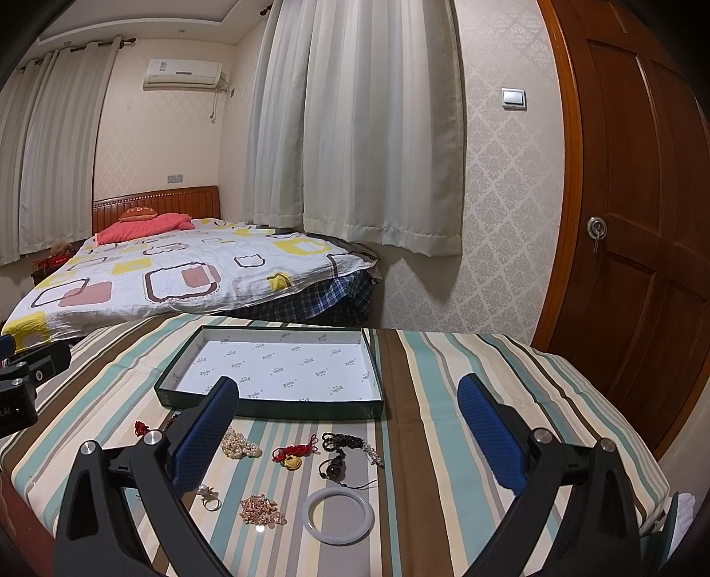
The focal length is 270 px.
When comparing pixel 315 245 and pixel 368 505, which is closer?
pixel 368 505

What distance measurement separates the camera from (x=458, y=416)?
13.65 inches

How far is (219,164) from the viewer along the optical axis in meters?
2.398

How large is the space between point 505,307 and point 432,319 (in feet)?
1.016

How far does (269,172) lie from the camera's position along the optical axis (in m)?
1.468

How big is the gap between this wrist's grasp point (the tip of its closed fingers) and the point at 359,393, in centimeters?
28.5

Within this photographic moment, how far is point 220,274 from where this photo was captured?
85.5 centimetres

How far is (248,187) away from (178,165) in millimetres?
1213

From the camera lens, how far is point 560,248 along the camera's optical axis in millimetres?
619

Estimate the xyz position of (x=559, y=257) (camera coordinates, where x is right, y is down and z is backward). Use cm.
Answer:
(64.7, -14.3, -62.8)

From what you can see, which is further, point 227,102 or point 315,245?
point 227,102

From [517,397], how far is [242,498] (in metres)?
0.431

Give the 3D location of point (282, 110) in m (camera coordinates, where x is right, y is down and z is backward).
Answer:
(-0.365, -1.119, -1.242)

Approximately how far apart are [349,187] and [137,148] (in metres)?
2.354

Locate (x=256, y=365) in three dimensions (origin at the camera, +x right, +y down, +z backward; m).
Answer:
(-0.155, 0.105, -0.445)

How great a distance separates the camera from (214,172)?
7.898 feet

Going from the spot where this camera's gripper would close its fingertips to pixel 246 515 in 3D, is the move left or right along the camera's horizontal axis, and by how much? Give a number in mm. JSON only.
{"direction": "left", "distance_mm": 100}

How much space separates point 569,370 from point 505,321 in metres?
0.399

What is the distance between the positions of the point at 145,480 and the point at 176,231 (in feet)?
7.618

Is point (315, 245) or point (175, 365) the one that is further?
point (315, 245)

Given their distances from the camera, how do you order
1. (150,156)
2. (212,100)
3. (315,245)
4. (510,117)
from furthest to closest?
1. (212,100)
2. (150,156)
3. (315,245)
4. (510,117)

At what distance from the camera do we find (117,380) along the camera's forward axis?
337 mm

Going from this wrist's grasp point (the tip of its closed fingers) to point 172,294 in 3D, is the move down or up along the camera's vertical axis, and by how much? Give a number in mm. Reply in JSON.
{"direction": "up", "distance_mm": 68}

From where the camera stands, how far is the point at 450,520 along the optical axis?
19.5 centimetres

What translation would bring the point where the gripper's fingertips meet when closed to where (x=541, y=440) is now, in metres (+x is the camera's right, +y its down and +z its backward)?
(0.059, 0.005, 0.070)

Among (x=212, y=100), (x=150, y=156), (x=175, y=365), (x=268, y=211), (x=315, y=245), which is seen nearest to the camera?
(x=175, y=365)

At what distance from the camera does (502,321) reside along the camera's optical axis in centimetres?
83.3
